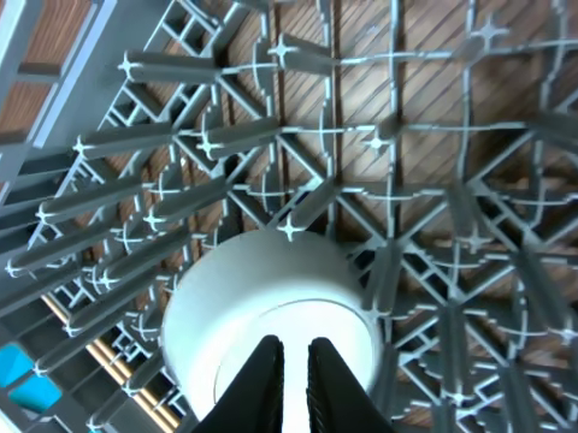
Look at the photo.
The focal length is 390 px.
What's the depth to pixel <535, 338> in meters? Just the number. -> 0.230
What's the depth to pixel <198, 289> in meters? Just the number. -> 0.194
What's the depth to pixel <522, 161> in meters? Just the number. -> 0.211
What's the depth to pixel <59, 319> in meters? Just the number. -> 0.355
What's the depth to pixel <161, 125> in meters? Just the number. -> 0.267
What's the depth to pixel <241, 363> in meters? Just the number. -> 0.176
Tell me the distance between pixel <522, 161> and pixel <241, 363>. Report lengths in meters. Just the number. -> 0.181
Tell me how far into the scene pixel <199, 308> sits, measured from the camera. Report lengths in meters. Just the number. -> 0.186
